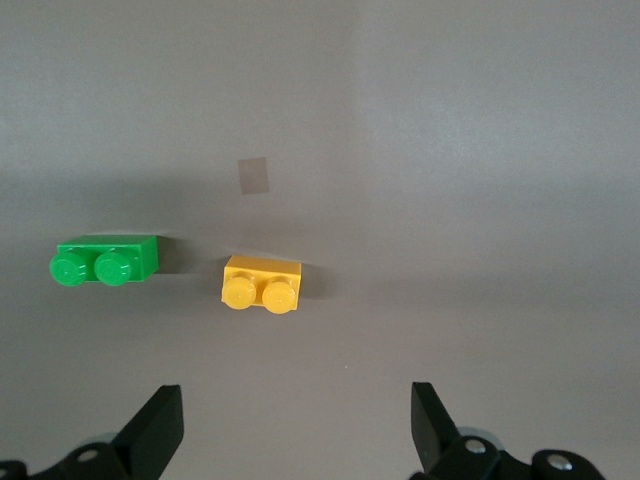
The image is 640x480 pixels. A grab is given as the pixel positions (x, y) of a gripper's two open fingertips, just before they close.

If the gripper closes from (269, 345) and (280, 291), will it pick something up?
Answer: No

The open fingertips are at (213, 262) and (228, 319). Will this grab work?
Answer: No

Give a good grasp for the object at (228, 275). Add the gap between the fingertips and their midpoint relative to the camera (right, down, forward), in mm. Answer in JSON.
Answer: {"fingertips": [[258, 311], [265, 253]], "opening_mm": 51, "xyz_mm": [-51, 33, 328]}

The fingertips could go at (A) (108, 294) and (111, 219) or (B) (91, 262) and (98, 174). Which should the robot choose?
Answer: A

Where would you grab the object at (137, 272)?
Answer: [[106, 227], [111, 288]]

